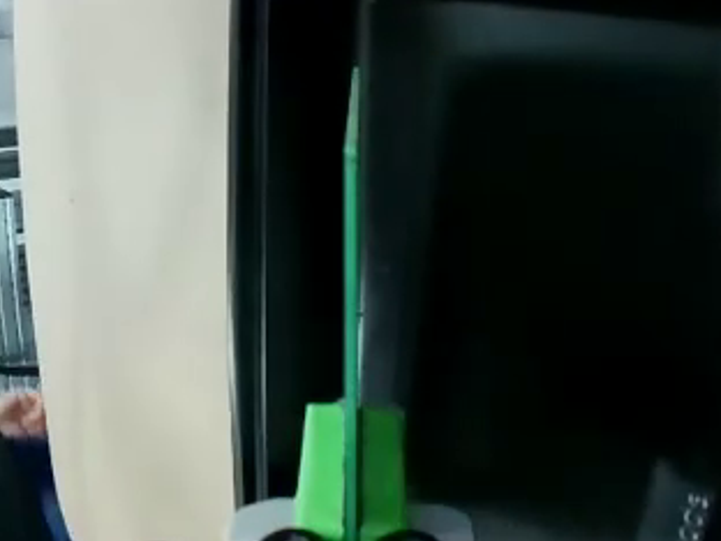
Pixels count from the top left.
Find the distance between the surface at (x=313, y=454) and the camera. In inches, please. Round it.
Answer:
around 5in
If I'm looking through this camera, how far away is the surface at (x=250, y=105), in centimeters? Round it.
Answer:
around 19cm
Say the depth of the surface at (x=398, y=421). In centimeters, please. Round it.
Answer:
around 15cm
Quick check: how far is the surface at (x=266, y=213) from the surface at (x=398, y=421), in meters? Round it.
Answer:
around 0.07m
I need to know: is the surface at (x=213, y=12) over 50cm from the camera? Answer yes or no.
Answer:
no
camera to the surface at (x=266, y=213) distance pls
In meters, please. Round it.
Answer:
around 0.20m
